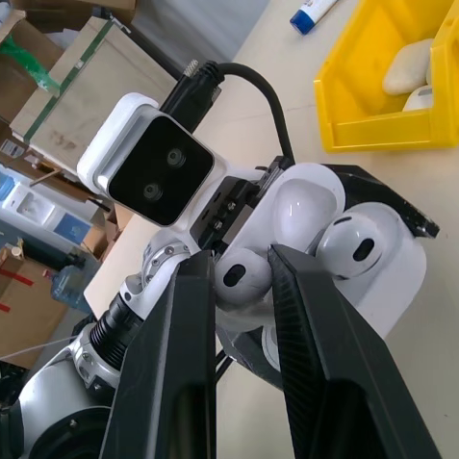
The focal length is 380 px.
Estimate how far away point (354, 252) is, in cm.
11.2
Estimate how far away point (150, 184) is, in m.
0.172
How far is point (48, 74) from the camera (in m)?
0.994
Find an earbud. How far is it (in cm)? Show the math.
Location: (353, 244)
Edges: (331, 225), (372, 266)
Span in pixels = sqrt((372 - 331)**2 + (266 - 225)**2) = 58 px
Real span ~ 1.7 cm
Distance from the camera = focal length * real span / span in pixels = 380 * 1.7 / 58 = 11.1 cm
